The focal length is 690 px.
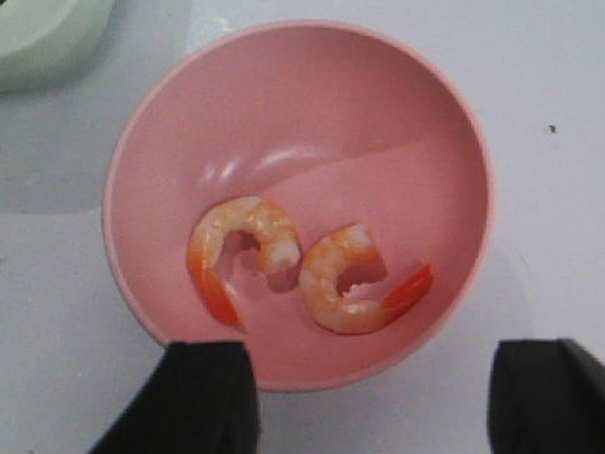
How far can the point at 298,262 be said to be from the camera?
0.907ft

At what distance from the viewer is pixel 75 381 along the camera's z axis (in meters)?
0.286

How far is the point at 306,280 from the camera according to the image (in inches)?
10.67

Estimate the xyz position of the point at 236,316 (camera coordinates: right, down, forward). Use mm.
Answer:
(-25, 34, 267)

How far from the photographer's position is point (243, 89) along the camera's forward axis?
0.271m

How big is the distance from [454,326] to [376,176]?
0.068 meters

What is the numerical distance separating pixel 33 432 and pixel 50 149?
12.0 cm

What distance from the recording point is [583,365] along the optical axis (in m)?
0.096

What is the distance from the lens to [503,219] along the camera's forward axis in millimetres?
280

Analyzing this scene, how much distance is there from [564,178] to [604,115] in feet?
0.115

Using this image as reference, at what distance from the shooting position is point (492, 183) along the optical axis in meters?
0.225

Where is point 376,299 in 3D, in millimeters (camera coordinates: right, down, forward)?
(28, 28, 264)

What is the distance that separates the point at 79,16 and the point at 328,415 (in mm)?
182

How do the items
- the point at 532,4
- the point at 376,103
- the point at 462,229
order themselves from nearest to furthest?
the point at 462,229 → the point at 376,103 → the point at 532,4

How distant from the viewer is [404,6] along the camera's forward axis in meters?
0.318

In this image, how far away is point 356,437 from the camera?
264 mm

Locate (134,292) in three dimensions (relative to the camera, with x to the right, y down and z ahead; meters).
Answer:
(-0.054, 0.021, 0.234)

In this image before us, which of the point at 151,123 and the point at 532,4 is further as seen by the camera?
the point at 532,4

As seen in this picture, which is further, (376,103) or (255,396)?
(376,103)

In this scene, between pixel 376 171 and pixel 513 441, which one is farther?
pixel 376 171

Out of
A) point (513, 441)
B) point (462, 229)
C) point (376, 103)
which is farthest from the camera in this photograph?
point (376, 103)

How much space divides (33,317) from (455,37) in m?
0.217

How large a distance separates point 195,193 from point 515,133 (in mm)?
137
